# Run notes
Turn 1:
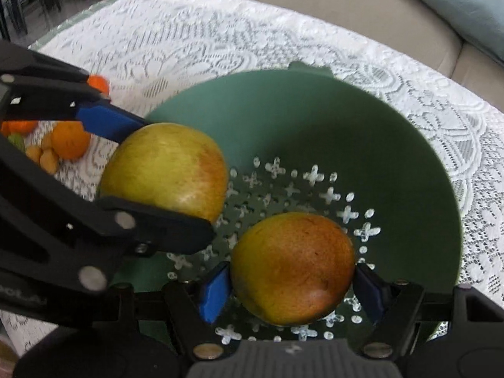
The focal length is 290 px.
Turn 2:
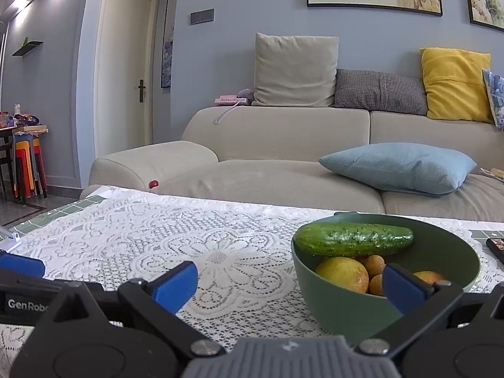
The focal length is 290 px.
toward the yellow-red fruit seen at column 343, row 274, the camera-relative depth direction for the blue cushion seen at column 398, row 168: closer
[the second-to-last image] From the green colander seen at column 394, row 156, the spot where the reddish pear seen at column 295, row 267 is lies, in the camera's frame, 6.6 centimetres to the left, 5.6 centimetres down and 6.6 centimetres back.
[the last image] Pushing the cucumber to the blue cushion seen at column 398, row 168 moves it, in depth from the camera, farther
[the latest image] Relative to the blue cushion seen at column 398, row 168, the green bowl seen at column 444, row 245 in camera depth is closer.
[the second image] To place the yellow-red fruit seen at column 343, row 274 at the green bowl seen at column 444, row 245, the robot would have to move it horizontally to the right in the image.
